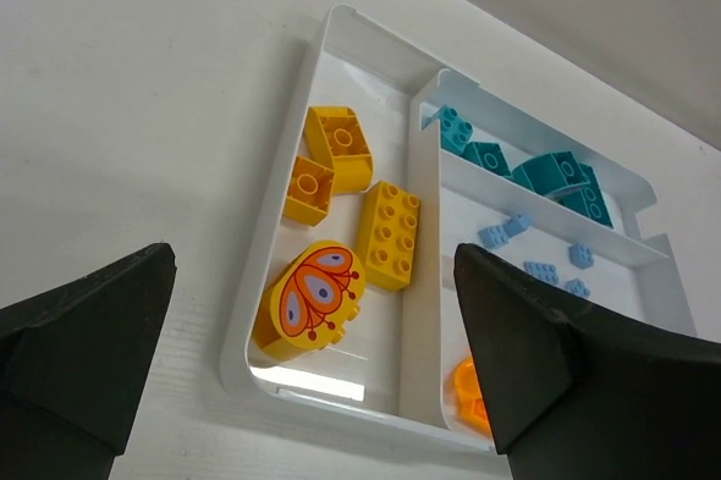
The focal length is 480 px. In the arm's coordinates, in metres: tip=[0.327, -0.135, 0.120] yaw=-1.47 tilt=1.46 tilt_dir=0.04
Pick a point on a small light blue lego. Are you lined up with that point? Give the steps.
Small light blue lego: at (582, 257)
Where the gripper would land if it went straight down: (241, 325)
Offset right in the image ≈ 0.288 m
Offset up in the image ≈ 0.102 m
Image right, in the arm's axes = (cos(yaw), sin(yaw)) = (cos(-1.47), sin(-1.47)) = (0.101, -0.995)
Image up, in the arm's axes = (-sin(yaw), cos(yaw)) = (0.995, 0.101)
Move = offset right * image right + offset up * image up = 0.288 * (0.101, -0.995) + 0.102 * (0.995, 0.101) = (0.131, -0.276) m
New position = tip + move = (0.327, -0.135) + (0.131, -0.276) = (0.458, -0.411) m
Length of the move = sqrt(0.131^2 + (-0.276)^2) = 0.306 m
Lined up (within 0.02 m)? 0.306 >= 0.02, so no
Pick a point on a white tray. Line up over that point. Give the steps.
White tray: at (375, 384)
Where the gripper would land if it went straight down: (241, 325)
Offset right in the image ≈ 0.089 m
Offset up in the image ≈ -0.012 m
Image right, in the arm's axes = (cos(yaw), sin(yaw)) = (cos(-1.47), sin(-1.47)) = (0.101, -0.995)
Image up, in the arm's axes = (-sin(yaw), cos(yaw)) = (0.995, 0.101)
Move = offset right * image right + offset up * image up = 0.089 * (0.101, -0.995) + (-0.012) * (0.995, 0.101) = (-0.003, -0.090) m
New position = tip + move = (0.327, -0.135) + (-0.003, -0.090) = (0.324, -0.225) m
Length of the move = sqrt((-0.003)^2 + (-0.090)^2) = 0.090 m
Lined up to begin with (within 0.02 m)? 0.090 >= 0.02, so no
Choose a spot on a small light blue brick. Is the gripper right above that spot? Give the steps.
Small light blue brick: at (519, 222)
Where the gripper would land if it went straight down: (241, 325)
Offset right in the image ≈ 0.212 m
Offset up in the image ≈ 0.111 m
Image right, in the arm's axes = (cos(yaw), sin(yaw)) = (cos(-1.47), sin(-1.47)) = (0.101, -0.995)
Image up, in the arm's axes = (-sin(yaw), cos(yaw)) = (0.995, 0.101)
Move = offset right * image right + offset up * image up = 0.212 * (0.101, -0.995) + 0.111 * (0.995, 0.101) = (0.132, -0.200) m
New position = tip + move = (0.327, -0.135) + (0.132, -0.200) = (0.459, -0.335) m
Length of the move = sqrt(0.132^2 + (-0.200)^2) = 0.240 m
Lined up (within 0.02 m)? 0.240 >= 0.02, so no
